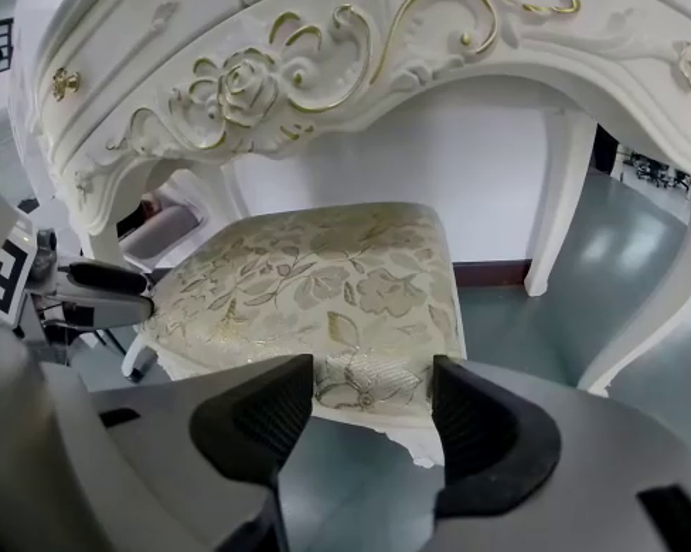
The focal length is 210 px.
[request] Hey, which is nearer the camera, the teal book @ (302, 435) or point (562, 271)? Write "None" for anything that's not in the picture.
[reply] None
[request] the depth at point (374, 378)?
[reply] Around 9.6 centimetres.
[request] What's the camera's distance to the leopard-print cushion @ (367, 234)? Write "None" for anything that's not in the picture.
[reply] None
